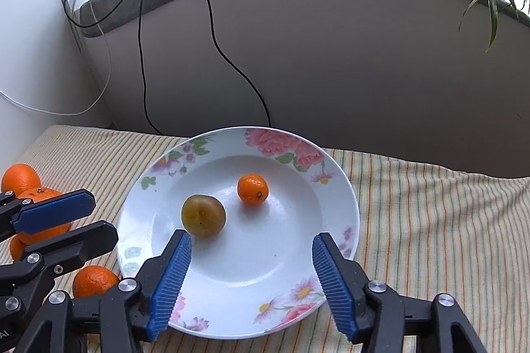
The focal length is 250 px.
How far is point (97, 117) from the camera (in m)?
0.532
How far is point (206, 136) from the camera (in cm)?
22.8
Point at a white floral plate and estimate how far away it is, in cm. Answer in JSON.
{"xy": [288, 234], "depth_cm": 18.2}
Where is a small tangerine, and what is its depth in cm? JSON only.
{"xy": [252, 188], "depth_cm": 19.4}
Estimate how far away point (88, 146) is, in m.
0.308
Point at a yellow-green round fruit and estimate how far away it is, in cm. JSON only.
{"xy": [204, 216], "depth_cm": 17.2}
